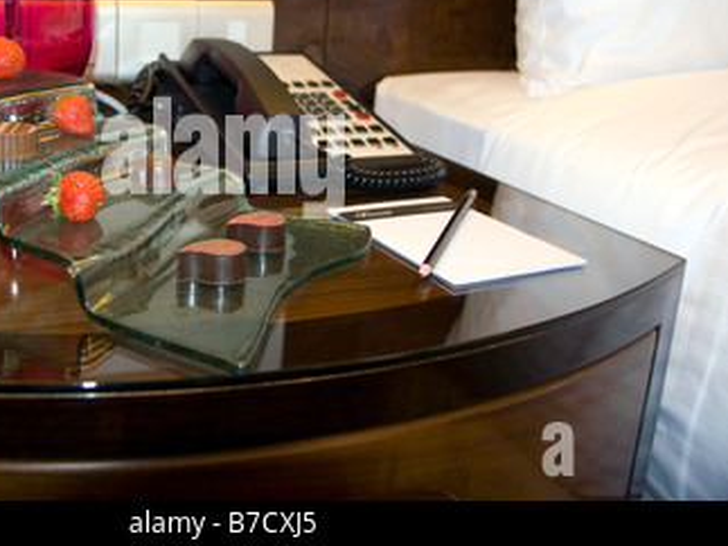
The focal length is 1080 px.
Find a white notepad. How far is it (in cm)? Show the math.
Pixel: (467, 244)
Edge pixels: (330, 210), (582, 265)
Apparent span = √((582 − 330)² + (265 − 210)²) = 258 px
True span ≈ 15.0 cm
Depth = focal length × true span / apparent span = 1080 × 15.0 / 258 = 62.8 cm
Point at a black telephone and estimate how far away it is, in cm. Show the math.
Pixel: (282, 116)
Edge pixels: (147, 66), (442, 177)
Apparent span = √((442 − 147)² + (177 − 66)²) = 315 px
True span ≈ 22.8 cm
Depth = focal length × true span / apparent span = 1080 × 22.8 / 315 = 78.2 cm
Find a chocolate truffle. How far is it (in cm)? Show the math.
Pixel: (212, 262)
Edge pixels: (179, 262), (242, 262)
Apparent span = 242 − 179 = 63 px
True span ≈ 3.2 cm
Depth = focal length × true span / apparent span = 1080 × 3.2 / 63 = 54.9 cm
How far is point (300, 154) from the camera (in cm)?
74.7
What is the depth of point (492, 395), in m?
0.538
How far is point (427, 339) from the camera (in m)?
0.518
